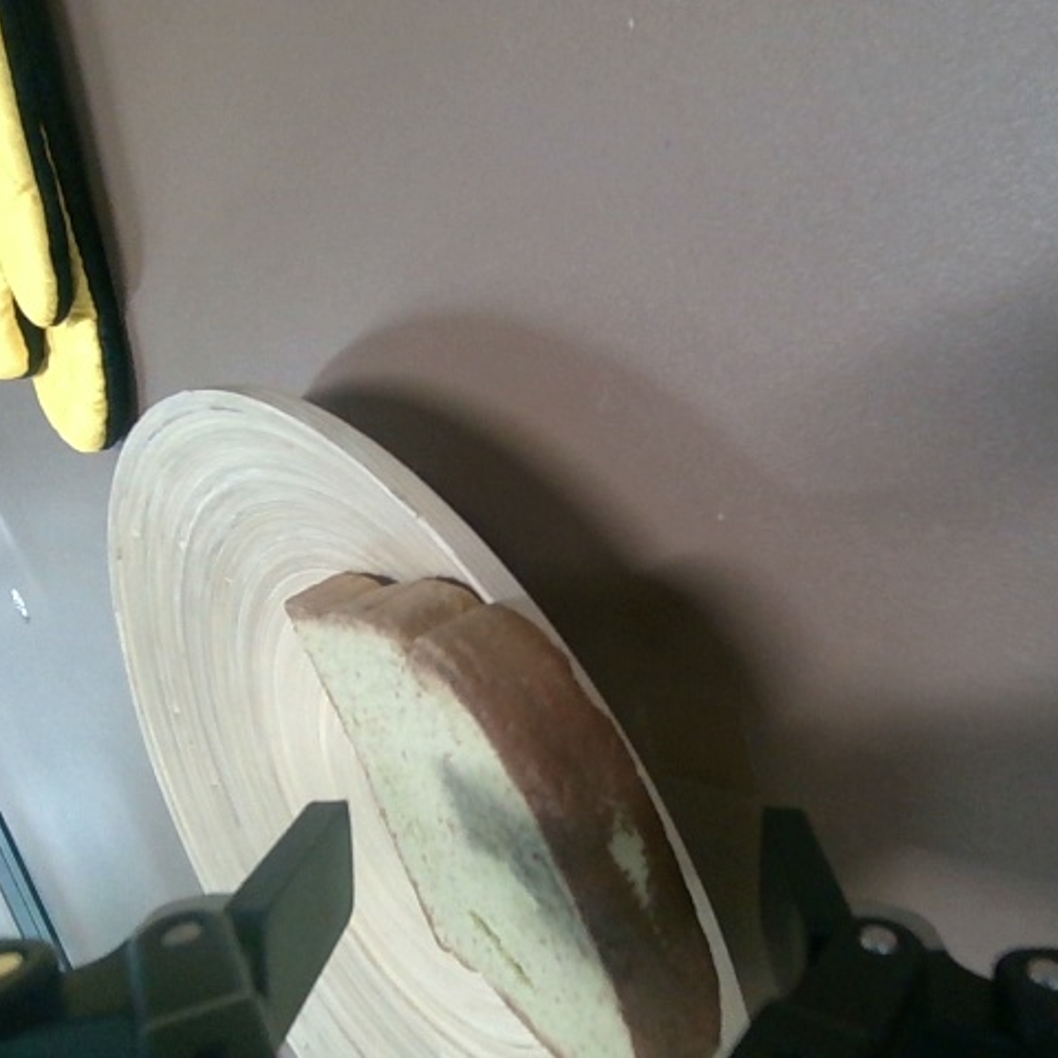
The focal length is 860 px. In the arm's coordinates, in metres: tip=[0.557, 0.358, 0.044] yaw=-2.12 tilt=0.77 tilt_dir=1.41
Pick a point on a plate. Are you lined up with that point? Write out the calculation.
Plate: at (217, 574)
Going straight down, the gripper lands at: (562, 842)
Gap right in the image ≈ -0.188 m
Gap up in the image ≈ -0.006 m (as if seen from straight overhead; perspective puts the point's pixel above the landing spot)
Image right, in the arm's axes = (cos(yaw), sin(yaw)) = (cos(-2.12), sin(-2.12)) = (-0.522, -0.853)
Image up, in the arm's axes = (-sin(yaw), cos(yaw)) = (0.853, -0.522)
Move = gap right × image right + gap up × image up = -0.188 × (-0.522, -0.853) + (-0.006) × (0.853, -0.522) = (0.093, 0.163) m
Target = tip + move = (0.557, 0.358) + (0.093, 0.163) = (0.650, 0.521) m
Distance to move = √(0.093² + 0.163²) = 0.188 m
Lined up (within 0.02 m)? 0.188 ≥ 0.02, so no
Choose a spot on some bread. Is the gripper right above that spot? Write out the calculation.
Bread: at (503, 816)
Going straight down, the gripper lands at: (562, 842)
Gap right in the image ≈ -0.005 m
Gap up in the image ≈ 0.010 m
Image right, in the arm's axes = (cos(yaw), sin(yaw)) = (cos(-2.12), sin(-2.12)) = (-0.522, -0.853)
Image up, in the arm's axes = (-sin(yaw), cos(yaw)) = (0.853, -0.522)
Move = gap right × image right + gap up × image up = -0.005 × (-0.522, -0.853) + 0.010 × (0.853, -0.522) = (0.011, -0.001) m
Target = tip + move = (0.557, 0.358) + (0.011, -0.001) = (0.568, 0.357) m
Distance to move = √(0.011² + (-0.001)²) = 0.011 m
Lined up (within 0.02 m)? 0.011 < 0.02, so yes
